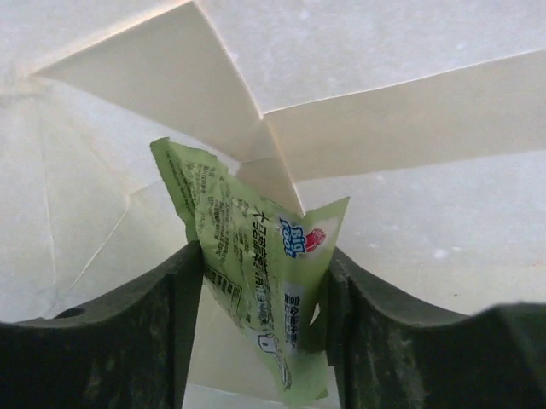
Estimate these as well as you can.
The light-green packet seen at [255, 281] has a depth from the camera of 0.12m.
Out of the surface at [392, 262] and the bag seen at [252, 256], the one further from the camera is the surface at [392, 262].
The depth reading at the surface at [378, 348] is 0.07m.
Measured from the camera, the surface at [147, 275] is 0.10m away.
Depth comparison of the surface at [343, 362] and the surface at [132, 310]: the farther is the surface at [343, 362].
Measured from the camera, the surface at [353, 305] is 0.09m away.
